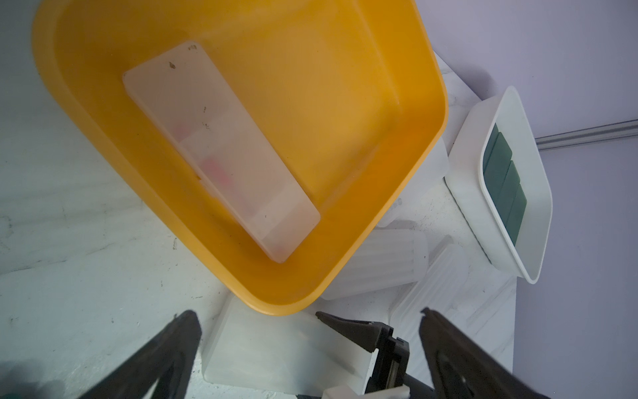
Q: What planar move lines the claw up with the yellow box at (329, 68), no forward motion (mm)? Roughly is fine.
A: right: 20; up: 95
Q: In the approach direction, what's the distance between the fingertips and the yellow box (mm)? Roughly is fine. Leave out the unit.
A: 273
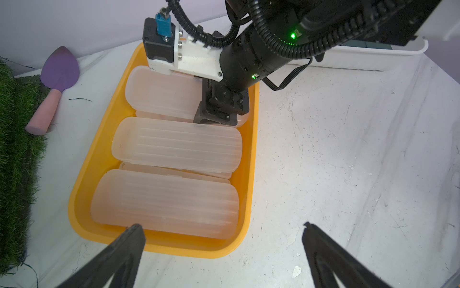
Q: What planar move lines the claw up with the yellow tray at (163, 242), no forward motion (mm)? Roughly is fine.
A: left: 82; down: 116
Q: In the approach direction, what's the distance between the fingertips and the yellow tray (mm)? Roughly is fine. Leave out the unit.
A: 70
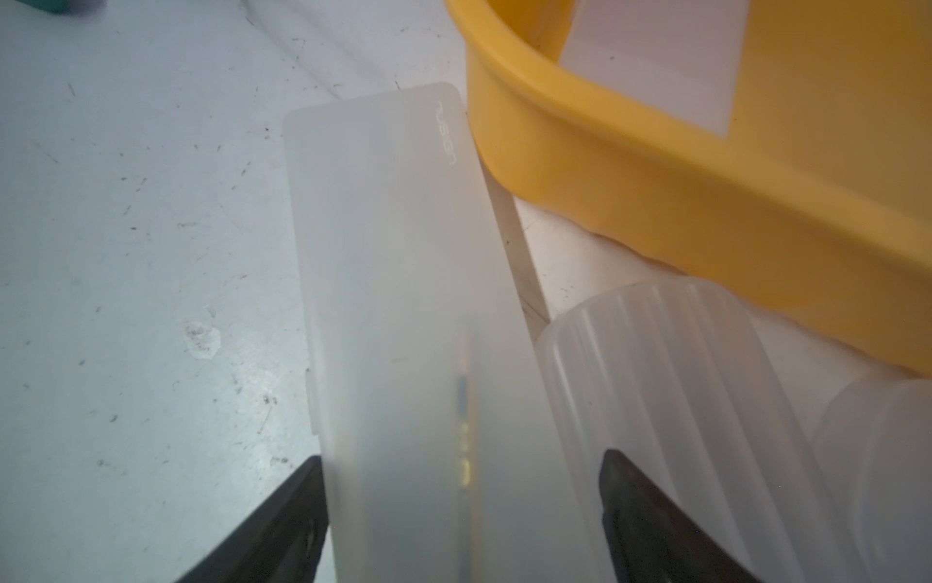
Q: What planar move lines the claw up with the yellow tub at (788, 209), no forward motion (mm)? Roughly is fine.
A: right: 78; up: 68
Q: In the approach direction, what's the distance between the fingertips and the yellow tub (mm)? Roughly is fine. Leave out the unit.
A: 16
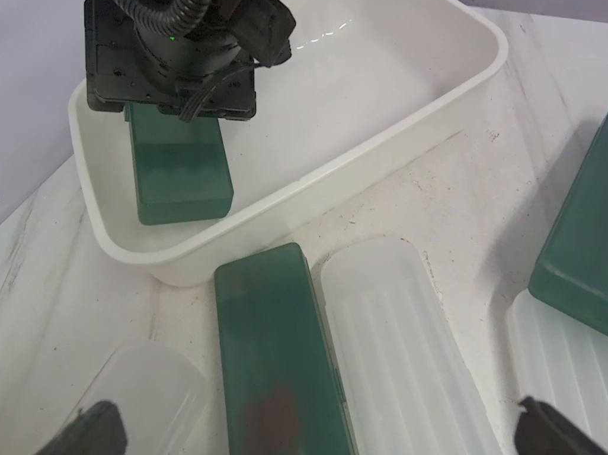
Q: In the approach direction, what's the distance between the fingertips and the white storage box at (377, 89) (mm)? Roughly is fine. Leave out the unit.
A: 367
